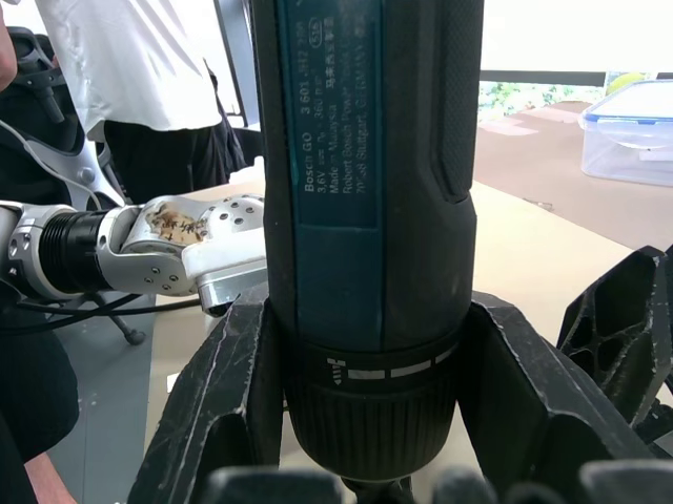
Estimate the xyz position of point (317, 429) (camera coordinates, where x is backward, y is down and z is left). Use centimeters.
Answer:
(-8.0, 3.6, 0.4)

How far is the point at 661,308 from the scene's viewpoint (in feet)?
0.313

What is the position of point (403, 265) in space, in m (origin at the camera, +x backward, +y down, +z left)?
(-0.062, 0.002, -0.010)

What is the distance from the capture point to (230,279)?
152mm

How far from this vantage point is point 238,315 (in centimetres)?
7.3

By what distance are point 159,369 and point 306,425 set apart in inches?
9.58

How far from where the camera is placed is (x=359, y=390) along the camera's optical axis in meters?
0.071

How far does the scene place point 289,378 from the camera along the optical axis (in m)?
0.079

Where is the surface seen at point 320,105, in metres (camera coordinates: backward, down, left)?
(-0.059, -0.021, 0.003)

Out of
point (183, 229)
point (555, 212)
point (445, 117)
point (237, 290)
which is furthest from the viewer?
point (555, 212)

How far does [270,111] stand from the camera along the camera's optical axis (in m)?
0.062

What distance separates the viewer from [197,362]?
6.4 cm

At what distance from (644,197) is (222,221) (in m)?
0.395

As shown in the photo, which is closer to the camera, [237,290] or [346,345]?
[346,345]

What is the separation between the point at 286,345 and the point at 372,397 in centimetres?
1.8

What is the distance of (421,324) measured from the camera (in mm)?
67

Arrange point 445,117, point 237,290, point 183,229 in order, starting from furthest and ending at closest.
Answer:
point 183,229
point 237,290
point 445,117

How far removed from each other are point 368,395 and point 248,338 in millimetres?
23

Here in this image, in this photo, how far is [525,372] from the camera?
6.0cm

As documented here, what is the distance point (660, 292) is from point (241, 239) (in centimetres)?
13.3

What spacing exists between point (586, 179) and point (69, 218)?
19.52 inches

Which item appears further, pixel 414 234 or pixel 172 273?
pixel 172 273

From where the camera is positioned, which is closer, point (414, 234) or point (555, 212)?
point (414, 234)
